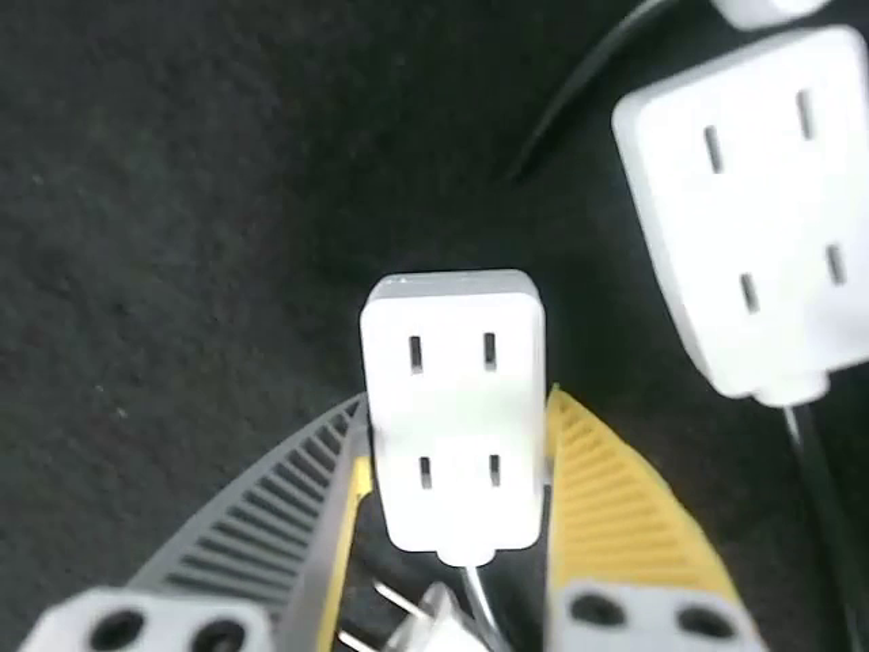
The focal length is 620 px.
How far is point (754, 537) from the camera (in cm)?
12.5
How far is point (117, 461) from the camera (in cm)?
13.9
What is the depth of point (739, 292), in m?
0.094
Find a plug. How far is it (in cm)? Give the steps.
Position in the image: (451, 338)
Edge pixels: (371, 422), (544, 416)
Size in pixels = √((544 - 371)² + (422 - 416)²) = 173 px
Real size ≈ 2.9 cm
Depth = focal length × real size / size in pixels = 620 × 2.9 / 173 = 10.4 cm
